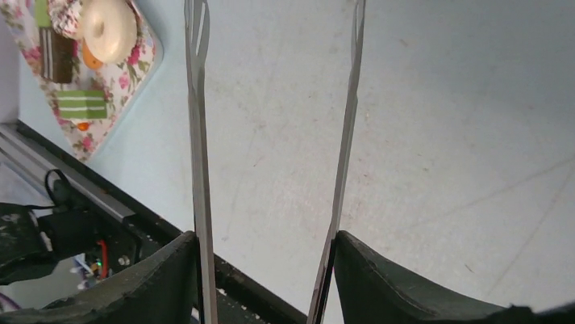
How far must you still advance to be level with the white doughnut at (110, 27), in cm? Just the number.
27.6
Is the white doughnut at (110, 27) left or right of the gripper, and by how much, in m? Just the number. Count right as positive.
-0.159
